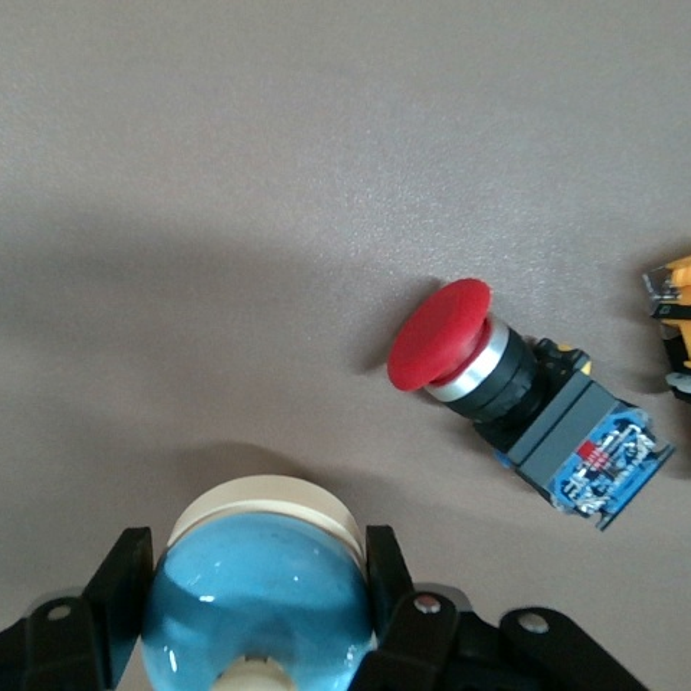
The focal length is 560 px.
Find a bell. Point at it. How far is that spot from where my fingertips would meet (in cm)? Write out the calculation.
Where the fingertips would meet: pixel (257, 550), depth ≈ 16.4 cm
Bell: pixel (258, 605), depth ≈ 12.5 cm
Forward = object depth − fingertip depth = 12.5 − 16.4 = -3.9 cm
Right of the fingertips ≈ 0.3 cm
Down from the fingertips ≈ -0.2 cm
Distance = √(forward² + right² + down²) = √((-3.9)² + 0.3² + (-0.2)²) = 3.9 cm
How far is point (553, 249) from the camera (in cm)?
17.5
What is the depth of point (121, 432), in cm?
18.1
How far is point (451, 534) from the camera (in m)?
0.190
